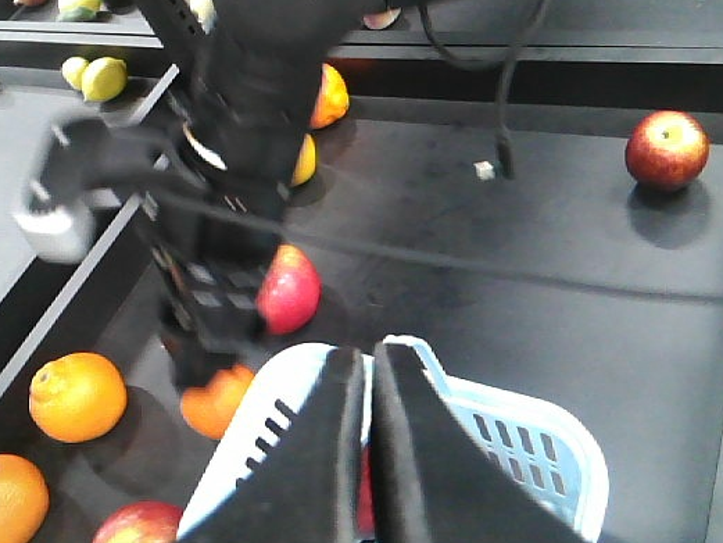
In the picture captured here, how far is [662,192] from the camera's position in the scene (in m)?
0.70

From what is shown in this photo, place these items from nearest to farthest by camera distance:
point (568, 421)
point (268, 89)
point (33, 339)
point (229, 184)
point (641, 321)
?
point (268, 89) < point (229, 184) < point (568, 421) < point (641, 321) < point (33, 339)

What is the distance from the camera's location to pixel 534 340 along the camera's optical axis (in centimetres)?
66.0

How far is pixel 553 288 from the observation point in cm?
68.2

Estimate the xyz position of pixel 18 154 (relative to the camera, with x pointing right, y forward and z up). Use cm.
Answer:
(-59.3, 117.8, 20.3)

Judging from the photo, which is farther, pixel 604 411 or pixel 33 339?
pixel 33 339

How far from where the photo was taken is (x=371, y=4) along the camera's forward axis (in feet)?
1.08

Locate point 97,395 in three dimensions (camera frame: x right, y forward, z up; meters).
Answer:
(-0.277, 0.733, -0.129)

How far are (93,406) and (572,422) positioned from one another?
49.7 centimetres

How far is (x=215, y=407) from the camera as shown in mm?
666

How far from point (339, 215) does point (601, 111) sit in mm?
337

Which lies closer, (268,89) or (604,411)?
(268,89)

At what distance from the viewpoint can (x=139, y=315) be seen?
2.840 feet

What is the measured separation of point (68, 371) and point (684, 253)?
2.076 ft

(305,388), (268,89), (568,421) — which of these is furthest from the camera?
(305,388)

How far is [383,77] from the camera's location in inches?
35.92

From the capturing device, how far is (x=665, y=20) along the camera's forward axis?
2.765 feet

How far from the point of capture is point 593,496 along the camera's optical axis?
442 millimetres

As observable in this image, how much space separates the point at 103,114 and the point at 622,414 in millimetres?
963

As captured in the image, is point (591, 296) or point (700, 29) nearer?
point (591, 296)

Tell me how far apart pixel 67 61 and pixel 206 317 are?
0.96 m

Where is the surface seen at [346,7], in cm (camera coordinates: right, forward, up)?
(-0.7, 32.2, 12.8)

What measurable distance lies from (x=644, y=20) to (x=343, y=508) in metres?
0.93
